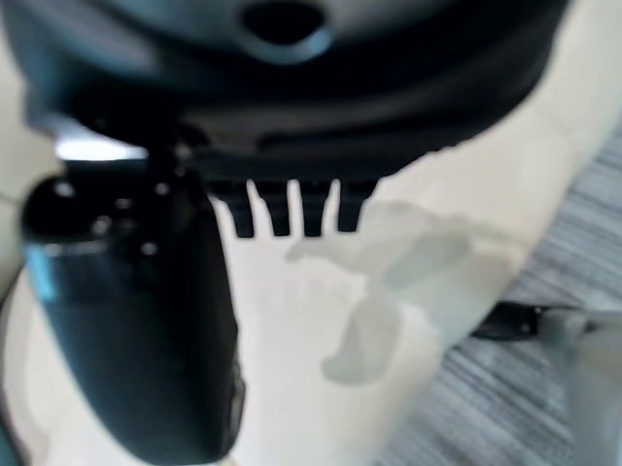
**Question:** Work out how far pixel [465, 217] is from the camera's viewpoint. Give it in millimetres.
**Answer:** Around 230 mm

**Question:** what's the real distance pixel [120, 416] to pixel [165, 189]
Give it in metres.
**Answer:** Around 0.062 m

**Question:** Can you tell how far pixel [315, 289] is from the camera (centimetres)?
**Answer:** Around 26.0 cm

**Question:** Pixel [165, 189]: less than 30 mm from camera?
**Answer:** Nope

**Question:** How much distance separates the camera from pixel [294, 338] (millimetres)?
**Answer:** Around 264 mm

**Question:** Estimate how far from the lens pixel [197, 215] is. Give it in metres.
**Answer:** Around 0.075 m

